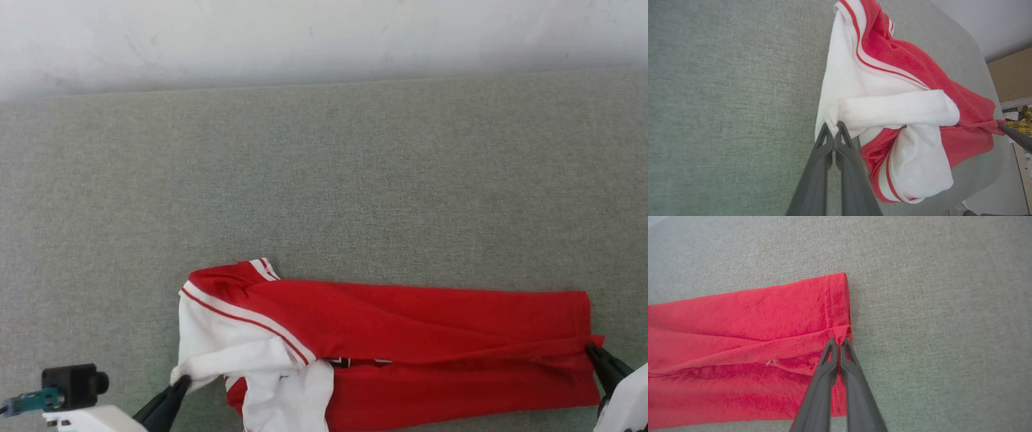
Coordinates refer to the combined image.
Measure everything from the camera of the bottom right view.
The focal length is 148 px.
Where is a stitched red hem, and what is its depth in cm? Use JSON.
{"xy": [837, 303], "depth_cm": 11.6}
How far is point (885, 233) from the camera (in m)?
0.141
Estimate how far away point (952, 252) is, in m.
0.124
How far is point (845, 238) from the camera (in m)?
0.147
